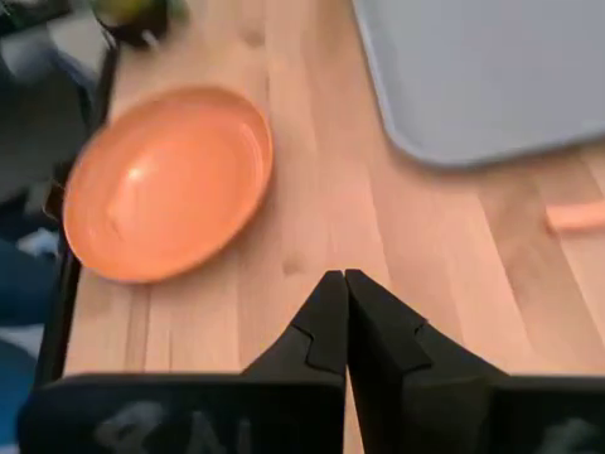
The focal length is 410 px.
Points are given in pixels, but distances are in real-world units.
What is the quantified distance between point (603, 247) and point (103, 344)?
0.451m

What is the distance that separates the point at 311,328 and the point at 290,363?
1.3cm

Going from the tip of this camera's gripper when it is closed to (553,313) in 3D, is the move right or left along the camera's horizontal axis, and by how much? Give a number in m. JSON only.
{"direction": "right", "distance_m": 0.183}

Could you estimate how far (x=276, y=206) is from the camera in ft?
1.365

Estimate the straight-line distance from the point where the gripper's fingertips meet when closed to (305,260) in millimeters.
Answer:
272

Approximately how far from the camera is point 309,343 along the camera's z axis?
6.7 cm

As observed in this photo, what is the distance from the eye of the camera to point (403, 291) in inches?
13.63

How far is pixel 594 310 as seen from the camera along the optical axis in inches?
11.99

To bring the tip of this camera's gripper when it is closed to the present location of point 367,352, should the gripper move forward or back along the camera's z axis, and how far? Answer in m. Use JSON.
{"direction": "back", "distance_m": 0.034}

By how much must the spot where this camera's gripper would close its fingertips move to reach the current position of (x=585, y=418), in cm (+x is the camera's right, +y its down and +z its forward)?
(1.5, -0.2, -7.4)

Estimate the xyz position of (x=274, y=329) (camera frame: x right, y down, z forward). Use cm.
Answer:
(-2.5, 9.1, 36.0)

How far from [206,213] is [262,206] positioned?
0.064 metres

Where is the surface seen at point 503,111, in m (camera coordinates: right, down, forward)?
(0.195, -0.112, 0.395)

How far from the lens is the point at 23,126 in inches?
39.61

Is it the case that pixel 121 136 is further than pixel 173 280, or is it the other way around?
pixel 121 136

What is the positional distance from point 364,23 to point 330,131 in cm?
14.1

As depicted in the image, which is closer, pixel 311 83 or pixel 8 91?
pixel 311 83

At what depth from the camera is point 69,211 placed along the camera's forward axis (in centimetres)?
44.4

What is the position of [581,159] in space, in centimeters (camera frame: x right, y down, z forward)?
(24.5, -5.9, 35.7)

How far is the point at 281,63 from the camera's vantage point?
0.505 meters

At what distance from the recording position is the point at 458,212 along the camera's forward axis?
36.5 cm

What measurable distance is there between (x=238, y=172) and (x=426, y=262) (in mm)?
220

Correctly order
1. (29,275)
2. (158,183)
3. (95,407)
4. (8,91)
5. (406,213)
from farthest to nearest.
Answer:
(8,91) > (29,275) > (158,183) > (406,213) > (95,407)

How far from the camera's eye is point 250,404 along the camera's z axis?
0.034m

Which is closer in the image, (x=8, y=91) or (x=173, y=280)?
(x=173, y=280)

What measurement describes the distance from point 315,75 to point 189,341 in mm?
327

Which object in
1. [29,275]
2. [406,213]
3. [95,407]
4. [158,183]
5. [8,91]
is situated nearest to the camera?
[95,407]
